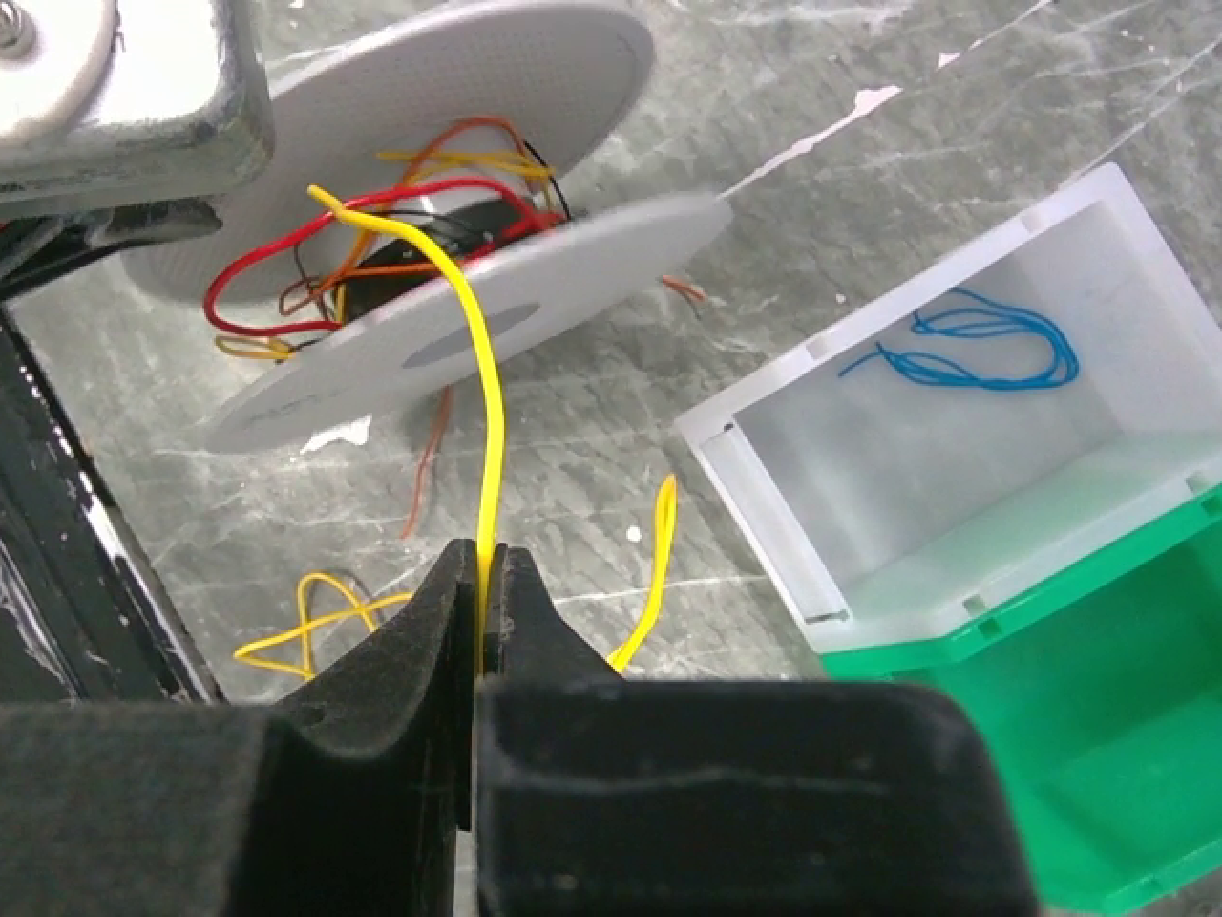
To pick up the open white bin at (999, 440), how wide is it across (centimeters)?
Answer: Around 12 cm across.
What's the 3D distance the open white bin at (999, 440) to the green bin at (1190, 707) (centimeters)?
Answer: About 15 cm.
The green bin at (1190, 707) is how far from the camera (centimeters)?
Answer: 37 cm, roughly.
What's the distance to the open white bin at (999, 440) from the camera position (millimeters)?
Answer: Looks like 375 mm.
